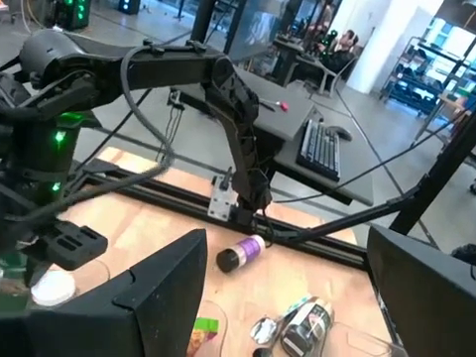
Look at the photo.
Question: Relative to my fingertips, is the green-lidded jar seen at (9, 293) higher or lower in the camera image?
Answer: Lower.

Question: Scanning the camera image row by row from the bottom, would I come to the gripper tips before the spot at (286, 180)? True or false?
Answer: True.

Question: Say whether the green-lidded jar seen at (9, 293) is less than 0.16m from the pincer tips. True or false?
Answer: False.

